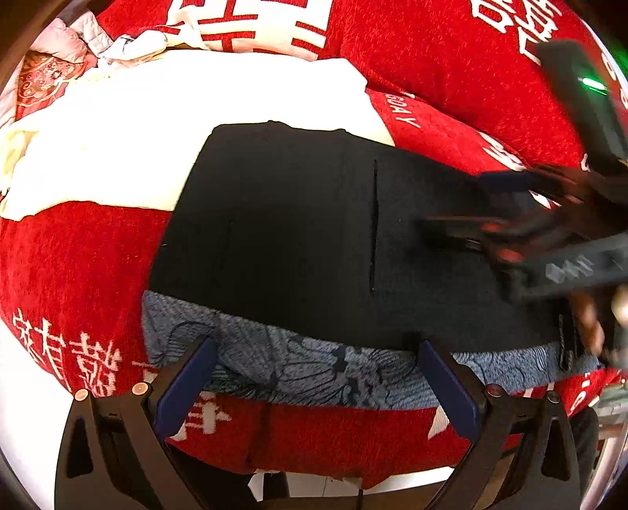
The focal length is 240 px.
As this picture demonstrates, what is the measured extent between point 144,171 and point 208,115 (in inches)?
3.40

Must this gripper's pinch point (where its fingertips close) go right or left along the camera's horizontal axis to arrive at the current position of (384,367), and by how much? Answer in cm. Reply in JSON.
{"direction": "right", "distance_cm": 3.5}

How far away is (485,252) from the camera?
9.9 cm

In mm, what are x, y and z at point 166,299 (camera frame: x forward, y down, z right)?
(105, 16, -76)

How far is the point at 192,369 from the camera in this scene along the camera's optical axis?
0.077m

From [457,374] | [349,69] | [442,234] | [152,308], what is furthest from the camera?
[349,69]

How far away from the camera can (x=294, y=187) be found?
13.8 centimetres

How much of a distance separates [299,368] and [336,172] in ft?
0.384

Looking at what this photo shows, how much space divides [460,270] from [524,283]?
6.6 centimetres

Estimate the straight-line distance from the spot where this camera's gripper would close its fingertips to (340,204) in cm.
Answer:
7.3

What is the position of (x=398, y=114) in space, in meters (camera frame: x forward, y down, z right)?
(0.277, -0.214, 0.116)

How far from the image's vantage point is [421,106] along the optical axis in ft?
1.045

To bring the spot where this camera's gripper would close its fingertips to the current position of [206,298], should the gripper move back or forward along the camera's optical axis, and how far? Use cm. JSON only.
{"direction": "back", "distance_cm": 2.1}

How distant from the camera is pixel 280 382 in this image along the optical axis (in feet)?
0.350

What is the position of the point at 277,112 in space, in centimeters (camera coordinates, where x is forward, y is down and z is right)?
(20.3, -15.4, -3.8)

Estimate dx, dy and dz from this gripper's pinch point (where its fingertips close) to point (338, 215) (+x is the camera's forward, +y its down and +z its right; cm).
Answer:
(0.5, -6.4, 1.3)

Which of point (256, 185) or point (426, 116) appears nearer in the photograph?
point (256, 185)

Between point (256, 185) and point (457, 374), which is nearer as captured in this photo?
point (457, 374)

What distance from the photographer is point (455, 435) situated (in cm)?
12.6

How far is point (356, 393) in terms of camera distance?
0.353 feet

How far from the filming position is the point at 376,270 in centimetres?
12.8

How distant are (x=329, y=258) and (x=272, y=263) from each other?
3.0 centimetres

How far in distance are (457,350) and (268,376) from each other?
0.350 feet

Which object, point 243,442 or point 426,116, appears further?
point 426,116

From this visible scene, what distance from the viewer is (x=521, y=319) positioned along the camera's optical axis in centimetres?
13.0

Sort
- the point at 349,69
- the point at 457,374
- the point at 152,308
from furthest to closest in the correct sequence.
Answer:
the point at 349,69 > the point at 152,308 > the point at 457,374

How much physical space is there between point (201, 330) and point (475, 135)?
0.489m
